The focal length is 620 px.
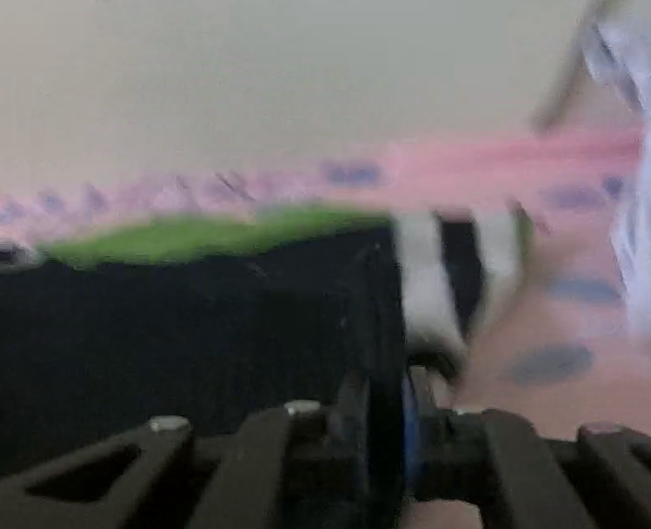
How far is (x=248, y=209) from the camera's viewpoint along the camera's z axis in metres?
0.515

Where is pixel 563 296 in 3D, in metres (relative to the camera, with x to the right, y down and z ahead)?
(0.115, 0.016, 0.283)

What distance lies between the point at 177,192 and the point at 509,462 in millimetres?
538

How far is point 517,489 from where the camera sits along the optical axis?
0.070m

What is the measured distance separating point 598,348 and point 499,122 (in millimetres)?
279

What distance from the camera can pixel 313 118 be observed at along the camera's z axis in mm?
524

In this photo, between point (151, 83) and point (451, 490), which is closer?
point (451, 490)

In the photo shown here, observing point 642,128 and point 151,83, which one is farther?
point 151,83

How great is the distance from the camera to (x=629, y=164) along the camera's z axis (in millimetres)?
414

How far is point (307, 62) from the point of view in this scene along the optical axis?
50.0cm

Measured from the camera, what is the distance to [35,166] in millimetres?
654

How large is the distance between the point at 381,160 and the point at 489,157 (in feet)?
0.314

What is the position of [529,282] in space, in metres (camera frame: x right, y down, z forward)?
(0.104, 0.010, 0.304)

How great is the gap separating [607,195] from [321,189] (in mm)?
229

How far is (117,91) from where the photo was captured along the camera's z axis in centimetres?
57.2

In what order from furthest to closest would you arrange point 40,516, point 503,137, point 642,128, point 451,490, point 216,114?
1. point 216,114
2. point 503,137
3. point 642,128
4. point 451,490
5. point 40,516

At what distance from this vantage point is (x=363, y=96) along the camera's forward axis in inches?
19.67

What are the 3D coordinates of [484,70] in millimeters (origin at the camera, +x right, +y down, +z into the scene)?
(123, -152, 455)

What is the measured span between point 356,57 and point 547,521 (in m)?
0.468

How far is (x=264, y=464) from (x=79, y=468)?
0.089 ft

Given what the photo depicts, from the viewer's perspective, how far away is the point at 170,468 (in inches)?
3.19

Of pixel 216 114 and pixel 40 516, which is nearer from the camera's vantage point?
pixel 40 516

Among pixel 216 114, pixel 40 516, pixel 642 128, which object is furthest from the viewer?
pixel 216 114
